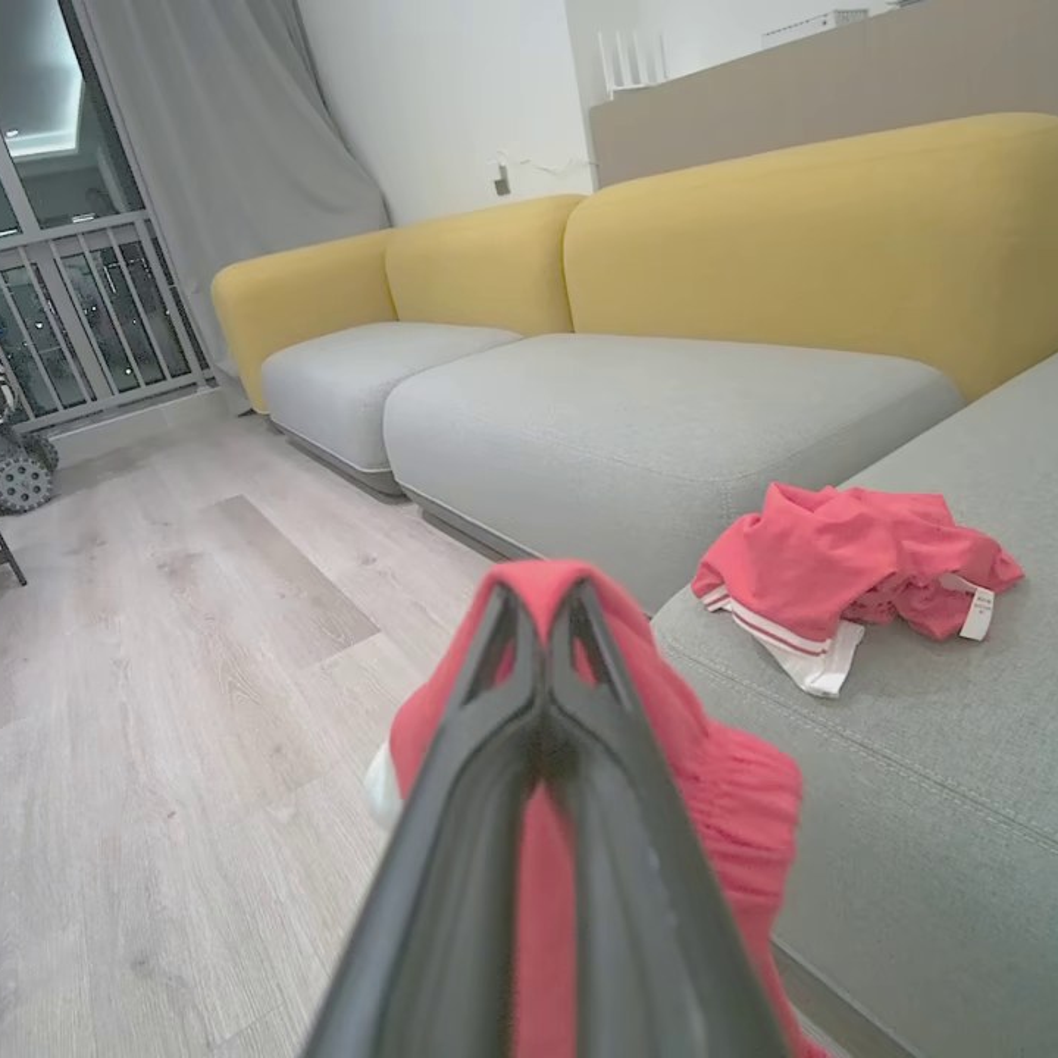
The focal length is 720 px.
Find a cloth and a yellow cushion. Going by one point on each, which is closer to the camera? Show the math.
Cloth: pixel (832, 563), depth ≈ 47.9 cm
Yellow cushion: pixel (897, 244), depth ≈ 116.4 cm
Comparison: 47.9 < 116.4
Closer: cloth
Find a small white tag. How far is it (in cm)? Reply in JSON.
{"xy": [974, 626], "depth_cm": 49.5}
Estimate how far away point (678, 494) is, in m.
0.942
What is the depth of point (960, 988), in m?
0.434
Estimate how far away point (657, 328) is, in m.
1.742
